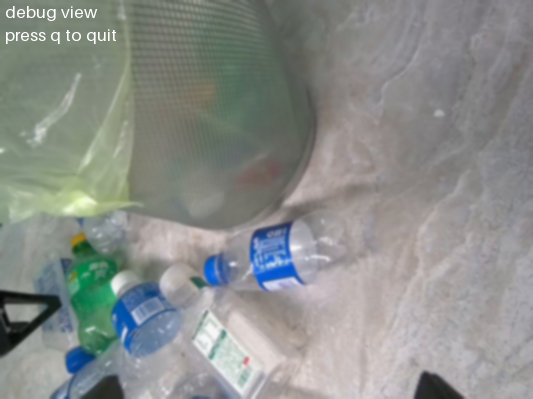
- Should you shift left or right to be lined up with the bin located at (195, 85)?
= left
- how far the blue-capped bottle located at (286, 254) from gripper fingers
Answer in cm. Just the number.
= 17.0
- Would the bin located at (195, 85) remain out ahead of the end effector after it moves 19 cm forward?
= no
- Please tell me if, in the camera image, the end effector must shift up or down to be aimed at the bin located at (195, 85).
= up
